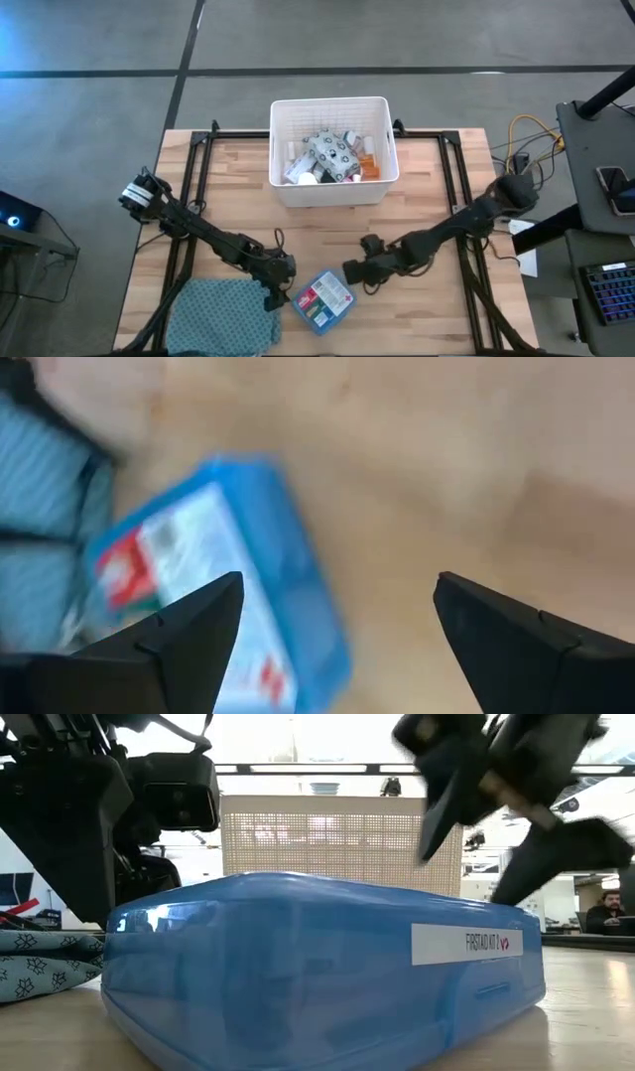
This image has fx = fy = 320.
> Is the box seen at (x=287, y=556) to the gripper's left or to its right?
left
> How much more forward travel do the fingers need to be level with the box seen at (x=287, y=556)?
around 49 millimetres
